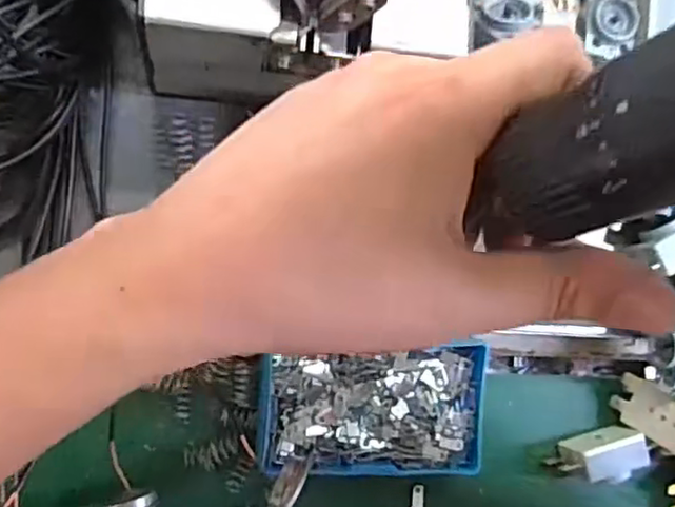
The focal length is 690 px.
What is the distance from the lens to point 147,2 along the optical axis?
253 mm

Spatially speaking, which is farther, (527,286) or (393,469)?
(393,469)

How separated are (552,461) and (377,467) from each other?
10.7 centimetres

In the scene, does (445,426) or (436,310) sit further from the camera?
(445,426)

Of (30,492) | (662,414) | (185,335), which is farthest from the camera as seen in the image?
(662,414)

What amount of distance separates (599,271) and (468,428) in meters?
0.20

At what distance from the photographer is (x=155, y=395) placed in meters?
0.34

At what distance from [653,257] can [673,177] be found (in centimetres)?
21.4

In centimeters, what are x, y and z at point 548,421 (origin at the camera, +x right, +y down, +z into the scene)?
(11.9, 9.5, 39.0)

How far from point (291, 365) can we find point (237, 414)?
0.126ft

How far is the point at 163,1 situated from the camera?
0.26 metres

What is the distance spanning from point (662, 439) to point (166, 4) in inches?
12.71

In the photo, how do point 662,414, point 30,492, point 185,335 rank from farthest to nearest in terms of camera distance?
point 662,414 → point 30,492 → point 185,335

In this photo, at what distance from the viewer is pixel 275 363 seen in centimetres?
34.2

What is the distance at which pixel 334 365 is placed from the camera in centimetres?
35.3

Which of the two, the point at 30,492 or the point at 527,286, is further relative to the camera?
the point at 30,492

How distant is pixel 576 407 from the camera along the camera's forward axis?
15.50 inches

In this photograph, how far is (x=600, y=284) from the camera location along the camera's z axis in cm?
17.4

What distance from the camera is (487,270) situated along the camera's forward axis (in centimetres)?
17.5

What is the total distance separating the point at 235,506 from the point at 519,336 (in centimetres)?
17.9

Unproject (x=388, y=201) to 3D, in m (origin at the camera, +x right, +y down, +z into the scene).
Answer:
(0.012, -0.012, 0.165)

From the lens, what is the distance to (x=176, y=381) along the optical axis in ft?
1.13

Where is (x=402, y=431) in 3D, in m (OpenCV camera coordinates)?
(0.034, 0.092, 0.351)
